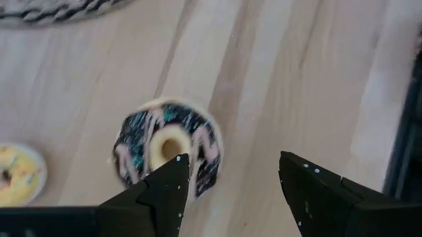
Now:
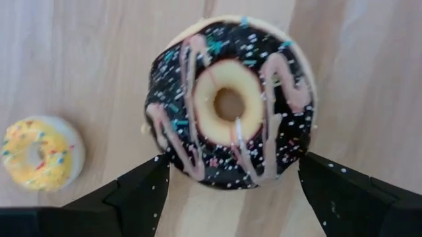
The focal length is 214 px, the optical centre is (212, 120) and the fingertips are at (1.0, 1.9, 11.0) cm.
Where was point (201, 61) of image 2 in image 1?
[158, 124]
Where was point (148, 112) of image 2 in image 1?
[116, 151]
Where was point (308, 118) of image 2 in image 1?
[215, 166]
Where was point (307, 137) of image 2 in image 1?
[214, 177]
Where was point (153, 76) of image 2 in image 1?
[124, 128]
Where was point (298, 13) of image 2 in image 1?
[215, 96]
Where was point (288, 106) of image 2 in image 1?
[205, 157]
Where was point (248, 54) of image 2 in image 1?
[186, 125]
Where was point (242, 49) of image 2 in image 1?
[183, 121]
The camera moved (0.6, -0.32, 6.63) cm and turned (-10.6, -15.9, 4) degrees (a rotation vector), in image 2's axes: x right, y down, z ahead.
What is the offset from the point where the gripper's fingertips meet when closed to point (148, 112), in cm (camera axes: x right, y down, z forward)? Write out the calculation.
In image 1: (116, 151)
Lens distortion: small
With the camera's turn undone = (116, 151) rotated by (10.6, 15.9, -4) degrees = (182, 114)
Shift in x = 182 - 148 = 34 px
Pixels from centre = 182 - 212 = -30 px
Depth = (focal length * move right - pixels from centre * move ahead) / shift = (214 * 0.6 - (-30) * 6.63) / 34 = (128.4 - (-198.9)) / 34 = 327.3 / 34 = 9.6 cm
Right of the camera = (x - centre x) * depth / focal length = (148 - 212) * 9.6 / 214 = -2.9 cm
Down from the camera = (y - centre y) * depth / focal length = (112 - 120) * 9.6 / 214 = -0.4 cm
Offset = (right, down, depth) - fingertips = (-2.9, -0.4, 9.6) - (1.0, 1.9, 11.0) = (-3.9, -2.3, -1.4) cm
Between the fingers? no
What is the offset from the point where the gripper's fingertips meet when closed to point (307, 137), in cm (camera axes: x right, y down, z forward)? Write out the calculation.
In image 1: (214, 177)
Lens distortion: small
With the camera's turn undone = (214, 177) rotated by (10.6, 15.9, -4) degrees = (277, 135)
Shift in x = 277 - 307 = -30 px
Pixels from centre = 277 - 212 = 65 px
Depth = (focal length * move right - pixels from centre * move ahead) / shift = (214 * 0.6 - 65 * 6.63) / (-30) = (128.4 - 430.95) / (-30) = -302.55 / (-30) = 10.1 cm
Right of the camera = (x - centre x) * depth / focal length = (307 - 212) * 10.1 / 214 = 4.5 cm
Down from the camera = (y - centre y) * depth / focal length = (137 - 120) * 10.1 / 214 = 0.8 cm
Offset = (right, down, depth) - fingertips = (4.5, 0.8, 10.1) - (1.0, 1.9, 11.0) = (3.5, -1.1, -0.9) cm
Between the fingers? maybe
